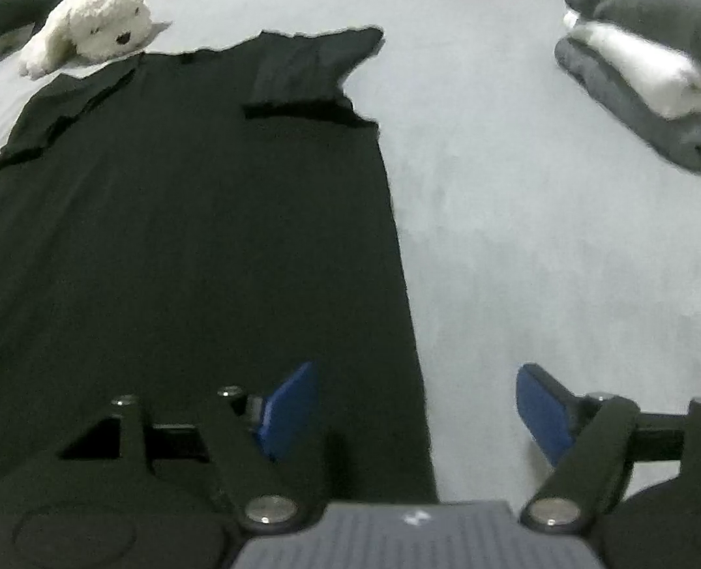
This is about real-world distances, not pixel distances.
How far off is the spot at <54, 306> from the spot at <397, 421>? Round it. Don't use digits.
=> Twenty centimetres.
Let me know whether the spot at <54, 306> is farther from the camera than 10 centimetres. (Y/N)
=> Y.
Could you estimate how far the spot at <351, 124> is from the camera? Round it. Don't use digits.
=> Thirty-four centimetres.
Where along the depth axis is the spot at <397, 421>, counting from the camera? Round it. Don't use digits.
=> Eighteen centimetres.
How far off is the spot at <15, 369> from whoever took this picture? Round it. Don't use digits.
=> Twenty-one centimetres.
